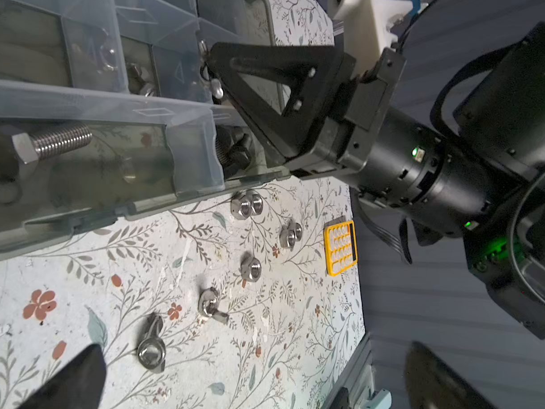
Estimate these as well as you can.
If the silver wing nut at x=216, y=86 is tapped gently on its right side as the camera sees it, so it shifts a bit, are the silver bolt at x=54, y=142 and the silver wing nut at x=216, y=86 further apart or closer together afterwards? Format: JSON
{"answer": "closer together"}

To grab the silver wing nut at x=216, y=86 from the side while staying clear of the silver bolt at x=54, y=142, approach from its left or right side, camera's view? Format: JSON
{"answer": "right"}

